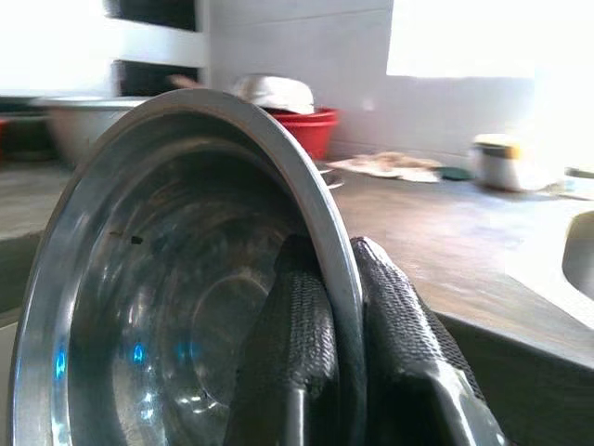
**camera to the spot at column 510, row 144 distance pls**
0.631 meters from the camera.

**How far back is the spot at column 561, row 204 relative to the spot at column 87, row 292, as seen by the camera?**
By about 0.439 meters.

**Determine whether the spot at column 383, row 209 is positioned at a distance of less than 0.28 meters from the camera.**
no

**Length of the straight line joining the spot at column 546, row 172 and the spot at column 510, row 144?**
I'd say 0.087 meters.

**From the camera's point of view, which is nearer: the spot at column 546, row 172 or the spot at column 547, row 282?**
The spot at column 547, row 282 is closer to the camera.

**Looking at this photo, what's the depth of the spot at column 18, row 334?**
Close to 0.149 meters.

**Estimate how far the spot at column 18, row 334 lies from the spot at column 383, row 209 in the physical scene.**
Looks like 0.445 meters.

